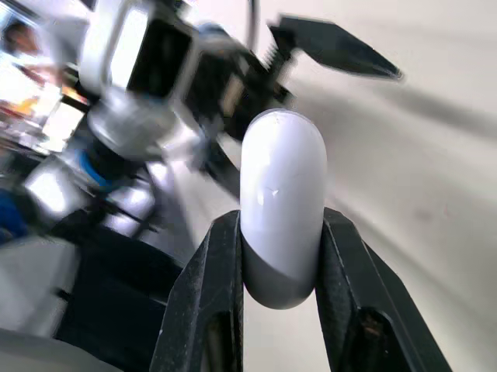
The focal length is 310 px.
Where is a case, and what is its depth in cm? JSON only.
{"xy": [280, 194], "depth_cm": 6.8}
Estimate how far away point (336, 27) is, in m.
0.16
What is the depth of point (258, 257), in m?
0.07
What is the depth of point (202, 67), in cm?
16.5
